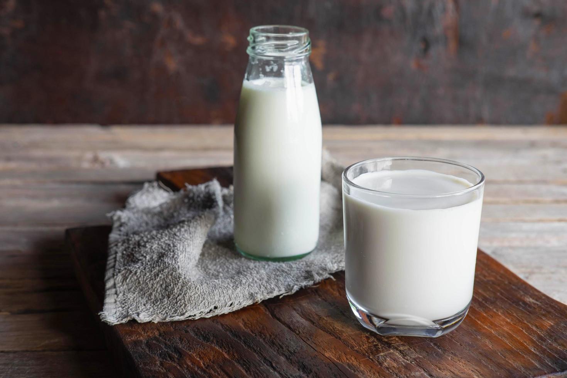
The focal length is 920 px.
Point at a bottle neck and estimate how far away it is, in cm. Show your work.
Location: (279, 70)
Edge pixels: (246, 67), (311, 72)
Size in pixels = √((311 − 246)² + (72 − 67)²) = 65 px
Physical size ≈ 4.5 cm
Distance = focal length × physical size ÷ size in pixels = 920 × 4.5 ÷ 65 = 63.7 cm
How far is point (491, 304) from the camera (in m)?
0.604
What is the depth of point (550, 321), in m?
0.580
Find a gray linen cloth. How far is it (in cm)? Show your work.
Location: (203, 253)
Edge pixels: (107, 269), (341, 233)
Size in pixels = √((341 − 107)² + (269 − 233)²) = 237 px
Physical size ≈ 16.7 cm
Distance = focal length × physical size ÷ size in pixels = 920 × 16.7 ÷ 237 = 64.8 cm
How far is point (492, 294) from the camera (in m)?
0.617
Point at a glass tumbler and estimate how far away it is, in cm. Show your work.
Location: (410, 242)
Edge pixels: (409, 334), (414, 159)
Size in pixels = √((414 − 409)² + (334 − 159)²) = 175 px
Physical size ≈ 10.6 cm
Distance = focal length × physical size ÷ size in pixels = 920 × 10.6 ÷ 175 = 55.7 cm
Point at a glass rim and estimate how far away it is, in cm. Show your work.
Location: (415, 159)
Edge pixels: (342, 174), (483, 179)
Size in pixels = √((483 − 342)² + (179 − 174)²) = 141 px
Physical size ≈ 8.5 cm
Distance = focal length × physical size ÷ size in pixels = 920 × 8.5 ÷ 141 = 55.5 cm
